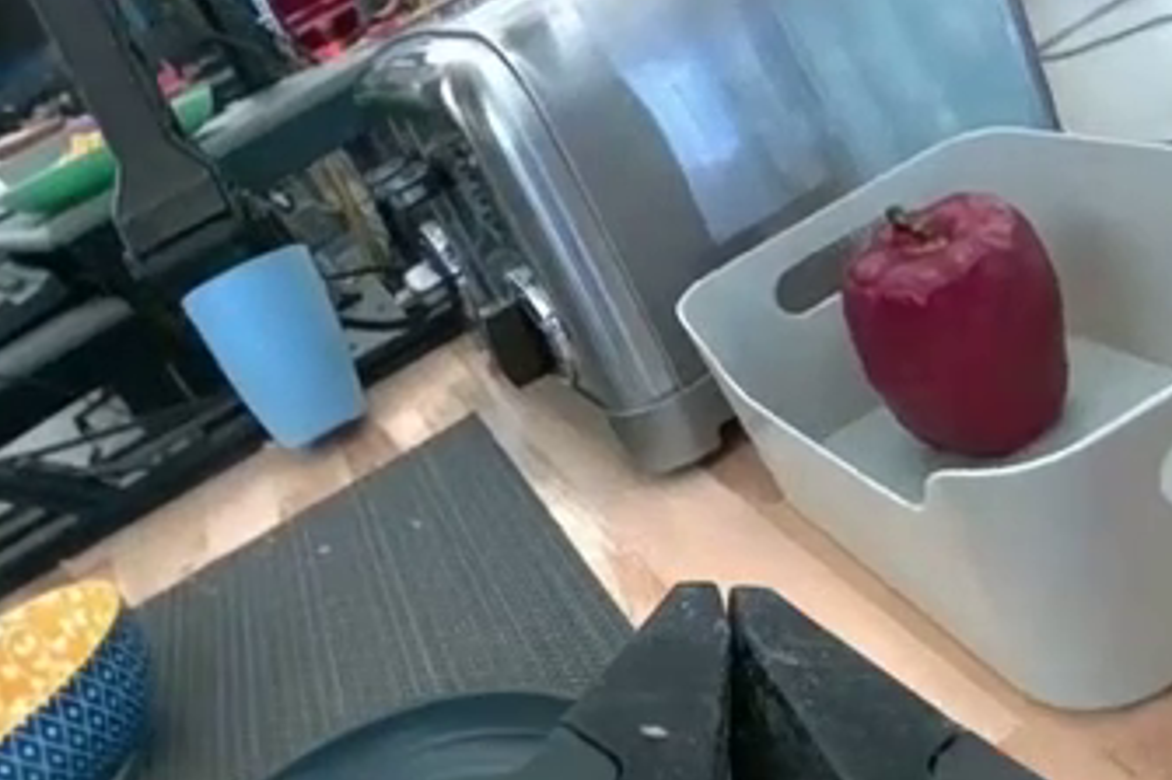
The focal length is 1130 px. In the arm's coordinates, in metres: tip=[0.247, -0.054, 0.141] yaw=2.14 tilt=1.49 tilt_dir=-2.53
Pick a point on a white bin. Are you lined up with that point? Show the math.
White bin: at (1100, 554)
Going straight down, the gripper lands: below the picture
Gap right in the picture ≈ 0.058 m
Gap up in the picture ≈ 0.118 m
Picture right, in the arm's axes = (cos(yaw), sin(yaw)) = (cos(2.14), sin(2.14)) = (-0.539, 0.842)
Picture up, in the arm's axes = (-sin(yaw), cos(yaw)) = (-0.842, -0.539)
Move = gap right × picture right + gap up × picture up = 0.058 × (-0.539, 0.842) + 0.118 × (-0.842, -0.539) = (-0.131, -0.015) m
New position = tip + move = (0.247, -0.054) + (-0.131, -0.015) = (0.116, -0.069) m
Distance to move = √((-0.131)² + (-0.015)²) = 0.132 m
Lined up (within 0.02 m)? 0.132 ≥ 0.02, so no
